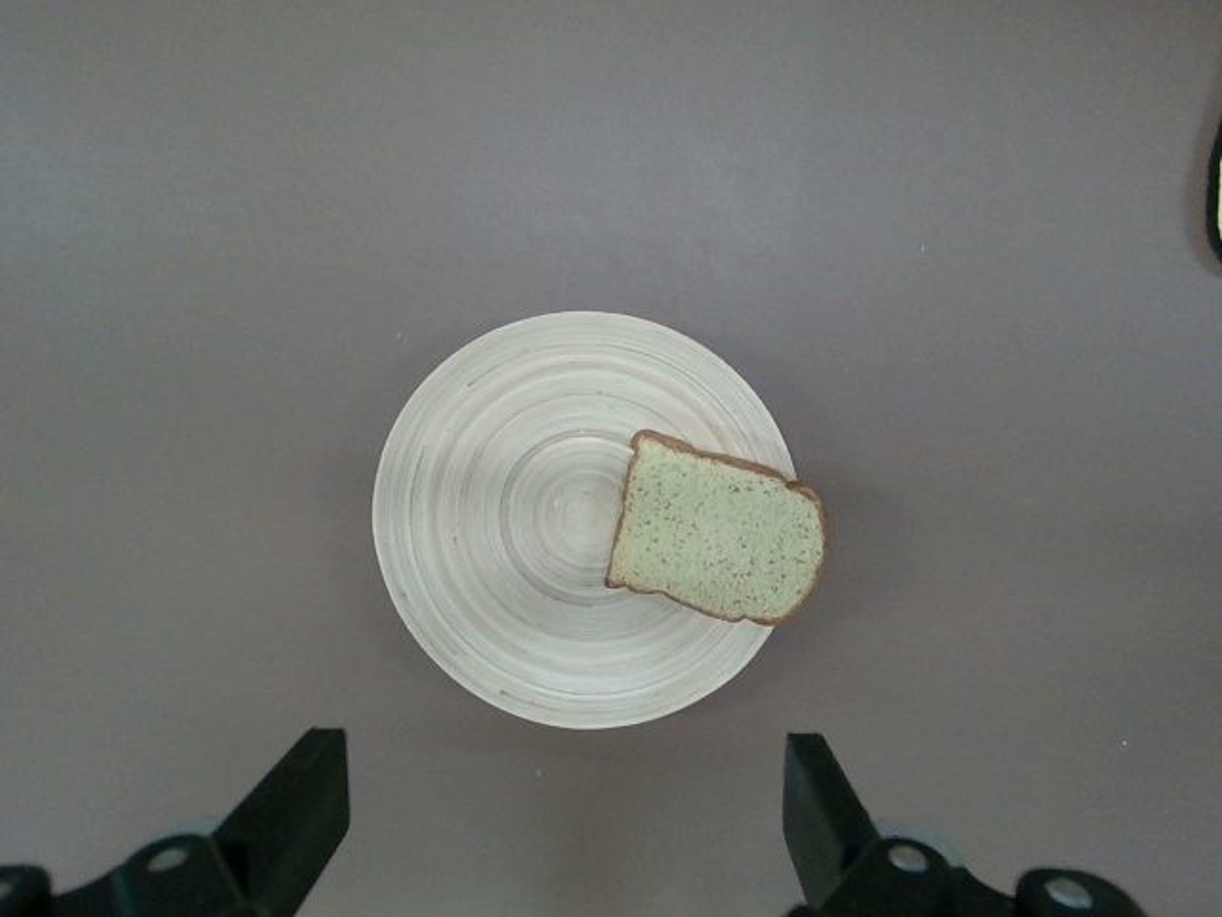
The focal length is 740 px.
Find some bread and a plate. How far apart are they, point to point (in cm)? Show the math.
Bread: pixel (722, 535), depth ≈ 50.4 cm
Plate: pixel (499, 488), depth ≈ 54.0 cm
Difference across the image ≈ 16.1 cm
Depth difference = 54.0 - 50.4 = 3.6 cm
Straight-line distance = sqrt(difference across the image^2 + depth difference^2) = sqrt(16.1^2 + 3.6^2) = 16.5 cm
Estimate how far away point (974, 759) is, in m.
0.574
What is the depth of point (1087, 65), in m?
0.479
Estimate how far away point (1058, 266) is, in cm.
50.4
